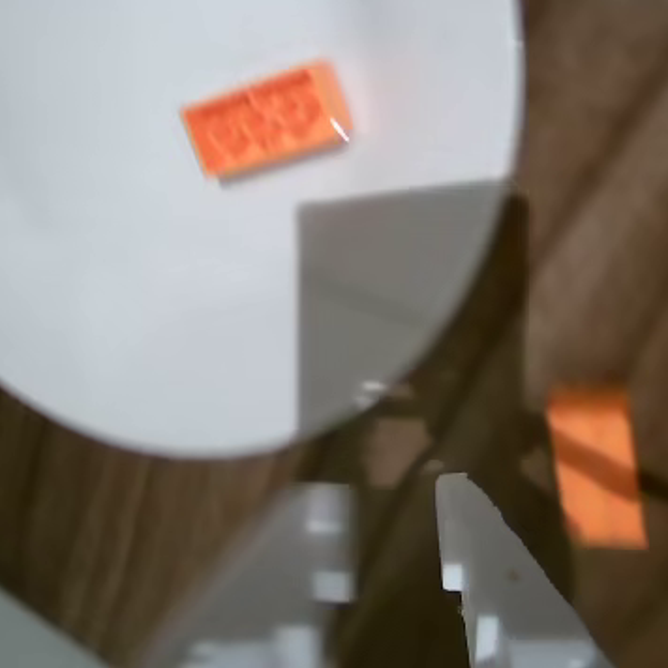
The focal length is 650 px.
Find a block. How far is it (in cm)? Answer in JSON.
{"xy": [273, 121], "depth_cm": 14.9}
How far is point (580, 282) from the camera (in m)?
0.152
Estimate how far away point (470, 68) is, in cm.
12.7
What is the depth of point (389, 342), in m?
0.146
